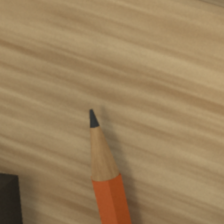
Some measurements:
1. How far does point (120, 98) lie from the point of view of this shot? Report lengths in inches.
I'd estimate 6.6 inches.
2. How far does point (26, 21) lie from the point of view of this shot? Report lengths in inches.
I'd estimate 6.8 inches.
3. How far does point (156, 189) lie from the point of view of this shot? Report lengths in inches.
I'd estimate 6.8 inches.
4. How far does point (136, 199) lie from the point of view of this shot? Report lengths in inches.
I'd estimate 7.0 inches.
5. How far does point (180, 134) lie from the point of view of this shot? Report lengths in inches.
I'd estimate 6.5 inches.
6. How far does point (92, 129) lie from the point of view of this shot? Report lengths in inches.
I'd estimate 6.6 inches.
